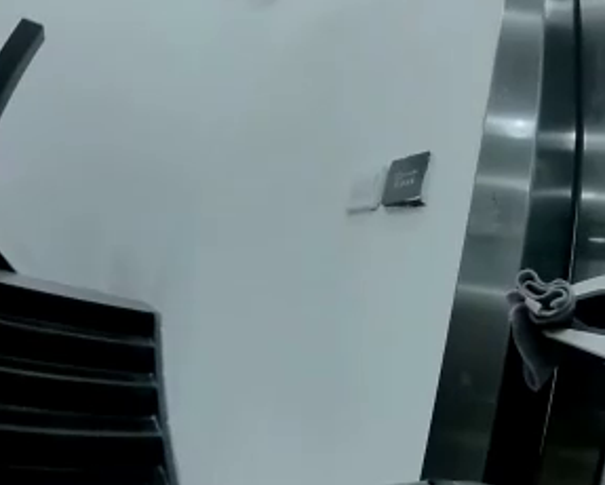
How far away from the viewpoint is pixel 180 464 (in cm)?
113.5

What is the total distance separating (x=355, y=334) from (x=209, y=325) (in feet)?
2.385

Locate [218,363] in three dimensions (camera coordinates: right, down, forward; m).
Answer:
(-0.267, 0.348, 0.962)

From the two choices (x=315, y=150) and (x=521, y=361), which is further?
(x=315, y=150)

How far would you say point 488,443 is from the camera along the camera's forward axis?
23.3 centimetres

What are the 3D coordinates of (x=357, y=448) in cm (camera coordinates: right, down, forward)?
(6.3, 30.6, 41.9)

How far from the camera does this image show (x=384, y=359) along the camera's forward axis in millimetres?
430

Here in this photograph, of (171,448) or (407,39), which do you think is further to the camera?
(171,448)

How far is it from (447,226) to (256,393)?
0.580m

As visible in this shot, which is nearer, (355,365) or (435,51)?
(355,365)

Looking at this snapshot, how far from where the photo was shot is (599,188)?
370mm

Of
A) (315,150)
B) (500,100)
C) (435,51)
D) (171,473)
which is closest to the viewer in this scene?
(500,100)

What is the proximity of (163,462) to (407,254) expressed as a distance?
1.393 metres

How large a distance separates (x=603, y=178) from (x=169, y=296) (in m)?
1.832

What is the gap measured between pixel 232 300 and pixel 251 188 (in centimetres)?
37.1

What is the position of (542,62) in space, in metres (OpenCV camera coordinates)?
(0.291, -0.266, 0.333)

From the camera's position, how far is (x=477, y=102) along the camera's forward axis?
0.448 meters

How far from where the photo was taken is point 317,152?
0.831 meters

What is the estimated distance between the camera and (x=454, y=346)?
307mm

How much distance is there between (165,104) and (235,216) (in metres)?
2.373

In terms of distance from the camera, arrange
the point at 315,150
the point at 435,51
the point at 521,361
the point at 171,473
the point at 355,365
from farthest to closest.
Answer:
the point at 171,473 > the point at 315,150 > the point at 435,51 > the point at 355,365 > the point at 521,361

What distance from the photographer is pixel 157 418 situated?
4.583ft

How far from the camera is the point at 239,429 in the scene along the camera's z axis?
0.757 m
